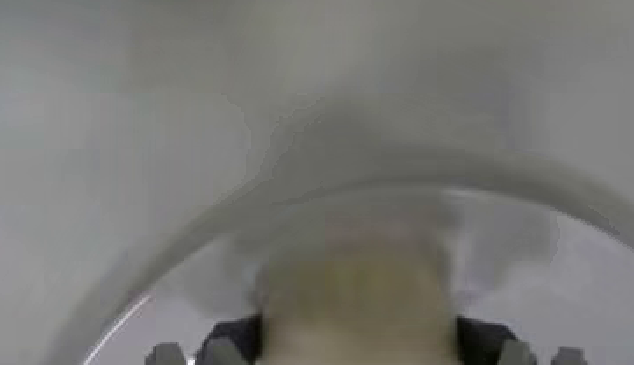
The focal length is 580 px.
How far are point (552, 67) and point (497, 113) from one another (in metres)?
0.033

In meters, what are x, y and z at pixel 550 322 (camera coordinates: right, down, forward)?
(0.097, 0.058, 0.234)

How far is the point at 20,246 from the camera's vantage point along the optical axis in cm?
24.5

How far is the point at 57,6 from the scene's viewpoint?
25.9cm

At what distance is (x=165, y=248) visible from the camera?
0.799 feet

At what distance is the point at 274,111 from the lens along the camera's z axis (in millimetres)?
251

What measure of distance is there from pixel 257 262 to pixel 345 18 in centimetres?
11.4

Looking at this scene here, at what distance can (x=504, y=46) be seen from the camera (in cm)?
25.6

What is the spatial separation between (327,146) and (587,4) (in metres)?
0.136

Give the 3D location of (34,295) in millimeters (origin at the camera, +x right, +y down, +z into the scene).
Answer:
(-118, 47, 242)

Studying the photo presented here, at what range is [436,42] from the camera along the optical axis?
0.840 feet

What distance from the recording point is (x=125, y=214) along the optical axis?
0.806 ft

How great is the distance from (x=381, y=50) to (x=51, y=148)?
150mm

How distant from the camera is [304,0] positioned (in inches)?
10.17

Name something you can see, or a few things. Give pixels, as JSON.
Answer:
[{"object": "baozi", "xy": [353, 307]}]
